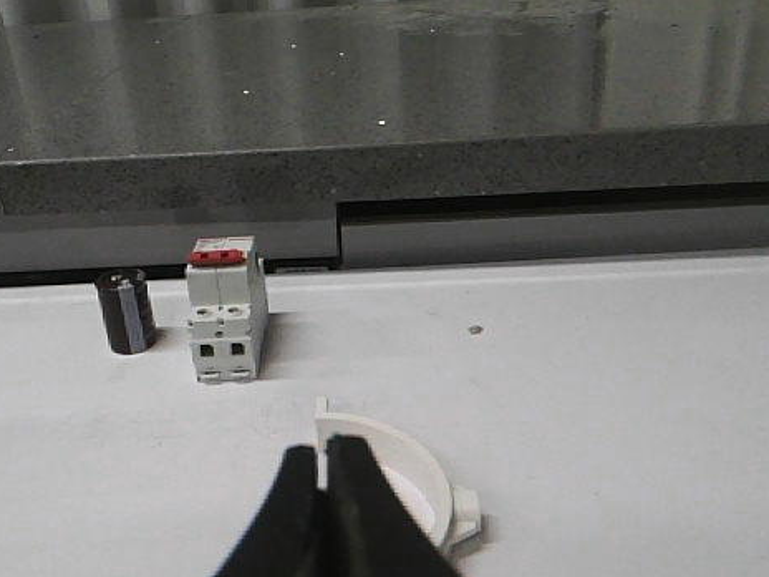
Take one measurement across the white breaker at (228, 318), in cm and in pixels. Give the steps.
Physical size ≈ 8.2 cm
Edge pixels: (223, 237), (232, 380)
Apparent size = √((232 − 223)² + (380 − 237)²) = 143 px
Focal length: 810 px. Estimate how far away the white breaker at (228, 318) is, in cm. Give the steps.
Depth = focal length × physical size ÷ apparent size = 810 × 8.2 ÷ 143 = 46.4 cm
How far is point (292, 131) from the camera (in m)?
0.566
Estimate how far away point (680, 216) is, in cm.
55.4
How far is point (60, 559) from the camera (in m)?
0.356
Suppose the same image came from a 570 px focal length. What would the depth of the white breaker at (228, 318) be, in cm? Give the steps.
Depth = focal length × physical size ÷ apparent size = 570 × 8.2 ÷ 143 = 32.7 cm
